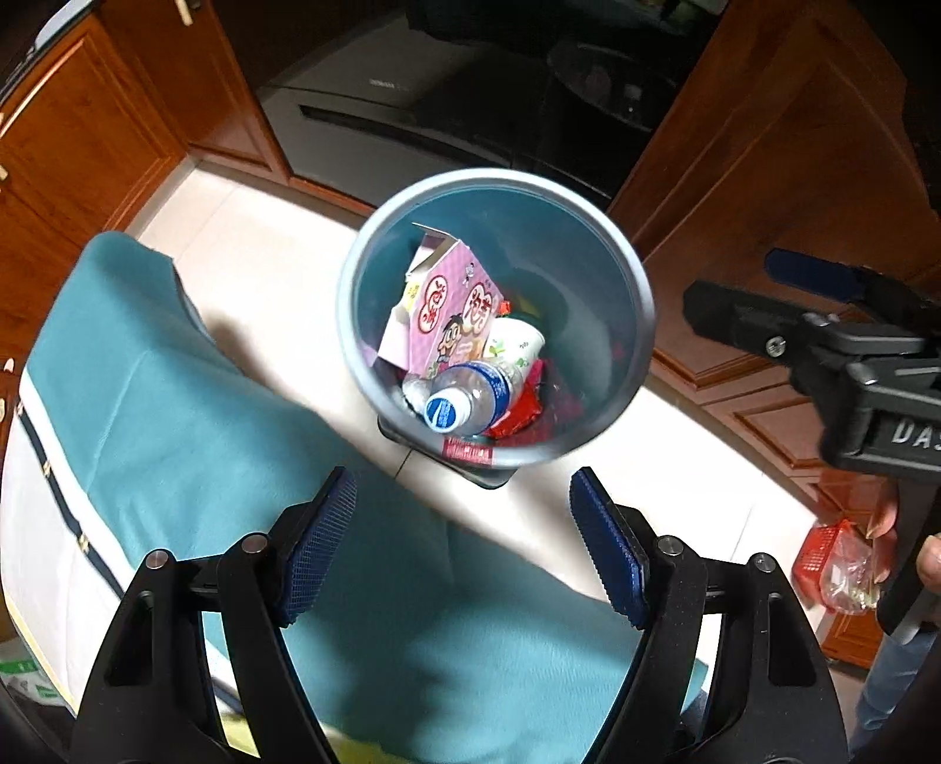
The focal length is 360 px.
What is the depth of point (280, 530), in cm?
7.7
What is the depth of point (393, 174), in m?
0.486
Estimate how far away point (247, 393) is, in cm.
20.9
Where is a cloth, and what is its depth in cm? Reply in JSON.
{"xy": [436, 646], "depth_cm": 14.3}
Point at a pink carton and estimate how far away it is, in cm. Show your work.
Location: (439, 324)
Edges: (425, 376), (463, 243)
Size in the image = sqrt((463 - 425)**2 + (376 - 243)**2) = 138 px
Physical size ~ 11.4 cm
Distance from the camera = focal length * physical size / size in the image = 360 * 11.4 / 138 = 29.7 cm
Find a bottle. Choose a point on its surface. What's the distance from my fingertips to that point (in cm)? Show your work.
Where the fingertips would meet: pixel (460, 475), depth ~ 13.1 cm
Bottle: pixel (471, 394), depth ~ 29.0 cm
Forward = object depth - fingertip depth = 29.0 - 13.1 = 15.9 cm
Right of the fingertips ~ 0.9 cm
Down from the fingertips ~ -2.5 cm
Total distance = sqrt(forward**2 + right**2 + down**2) = sqrt(15.9**2 + 0.9**2 + (-2.5)**2) = 16.1 cm
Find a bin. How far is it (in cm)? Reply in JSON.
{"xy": [560, 261], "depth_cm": 32.7}
